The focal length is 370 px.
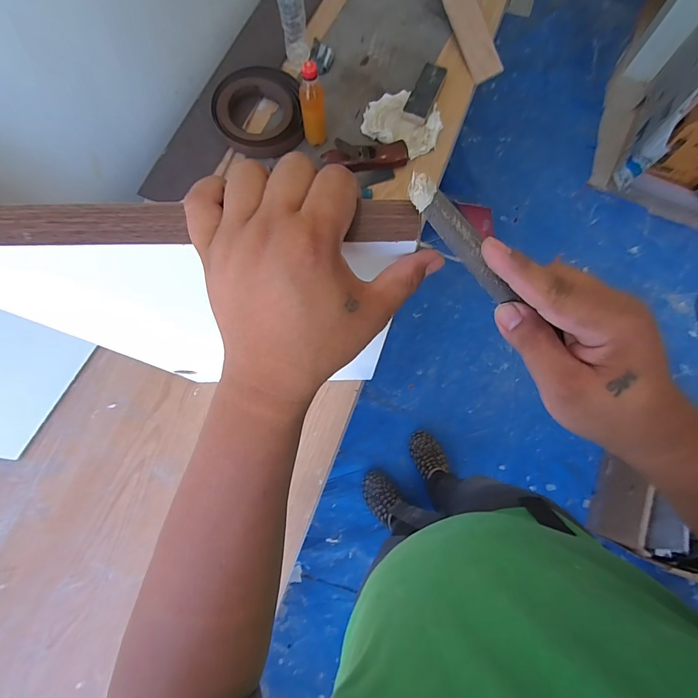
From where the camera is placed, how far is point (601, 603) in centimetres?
22.0

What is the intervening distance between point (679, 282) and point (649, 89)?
842 millimetres

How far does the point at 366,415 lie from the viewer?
131.2cm

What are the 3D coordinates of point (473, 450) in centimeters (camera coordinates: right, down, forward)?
(42.7, 34.9, 128.0)

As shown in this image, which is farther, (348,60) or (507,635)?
(348,60)

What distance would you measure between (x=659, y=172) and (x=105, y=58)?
1.777 meters

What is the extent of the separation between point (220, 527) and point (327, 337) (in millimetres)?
123

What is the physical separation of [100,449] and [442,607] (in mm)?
706

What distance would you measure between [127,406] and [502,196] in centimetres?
149.0

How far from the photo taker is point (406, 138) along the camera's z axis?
2.854 feet

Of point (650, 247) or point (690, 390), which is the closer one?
point (690, 390)

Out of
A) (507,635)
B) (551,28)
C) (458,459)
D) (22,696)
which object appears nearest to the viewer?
(507,635)

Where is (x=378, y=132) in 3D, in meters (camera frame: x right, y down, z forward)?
(0.068, -0.500, 0.858)

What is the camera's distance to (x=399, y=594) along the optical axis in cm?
29.5

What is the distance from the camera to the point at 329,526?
1.216m

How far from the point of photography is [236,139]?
2.784ft

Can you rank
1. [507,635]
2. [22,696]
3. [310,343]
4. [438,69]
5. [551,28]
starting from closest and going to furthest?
[310,343], [507,635], [22,696], [438,69], [551,28]

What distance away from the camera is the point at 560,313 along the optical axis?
8.07 inches

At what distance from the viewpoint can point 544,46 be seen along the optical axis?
1705 millimetres

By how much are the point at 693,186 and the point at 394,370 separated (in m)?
1.301

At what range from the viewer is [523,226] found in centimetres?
152.7

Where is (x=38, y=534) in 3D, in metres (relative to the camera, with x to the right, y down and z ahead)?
(-0.567, 0.340, 0.681)

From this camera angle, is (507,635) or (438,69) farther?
(438,69)
